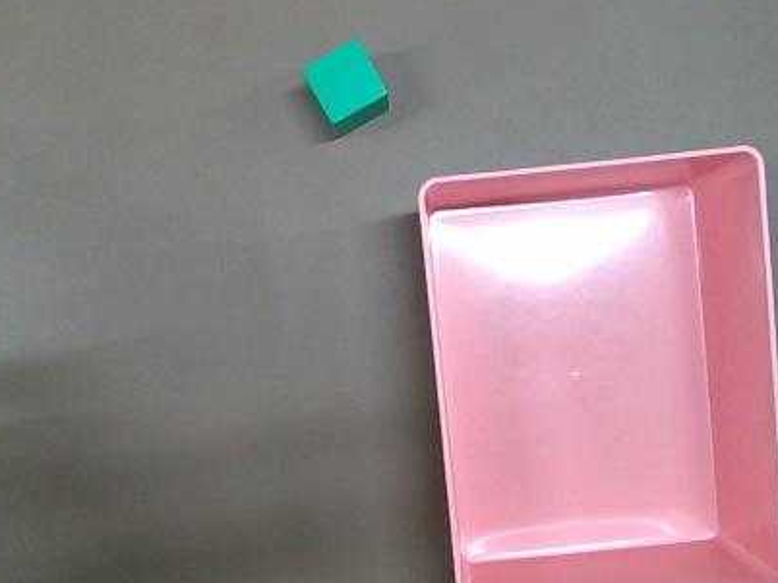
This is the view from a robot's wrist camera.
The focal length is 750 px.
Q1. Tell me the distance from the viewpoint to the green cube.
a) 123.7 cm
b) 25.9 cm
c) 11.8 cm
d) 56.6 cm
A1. d)

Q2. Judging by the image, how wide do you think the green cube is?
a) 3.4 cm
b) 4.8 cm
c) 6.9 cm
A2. b)

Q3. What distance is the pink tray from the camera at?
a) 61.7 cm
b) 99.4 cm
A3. a)

